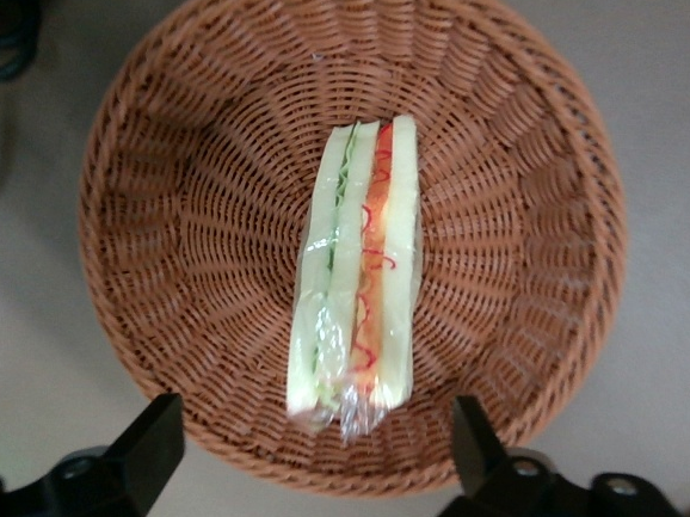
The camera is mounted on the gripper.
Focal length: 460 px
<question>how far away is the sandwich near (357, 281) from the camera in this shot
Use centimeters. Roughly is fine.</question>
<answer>20 cm.</answer>
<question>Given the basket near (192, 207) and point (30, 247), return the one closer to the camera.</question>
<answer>The basket near (192, 207).</answer>
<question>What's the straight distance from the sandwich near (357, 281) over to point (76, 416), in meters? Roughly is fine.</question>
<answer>0.30 m.</answer>
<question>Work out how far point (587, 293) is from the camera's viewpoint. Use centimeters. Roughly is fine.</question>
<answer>23 cm.</answer>
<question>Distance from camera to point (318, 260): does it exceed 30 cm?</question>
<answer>No.</answer>
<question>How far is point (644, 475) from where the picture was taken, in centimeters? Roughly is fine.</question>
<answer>30 cm.</answer>
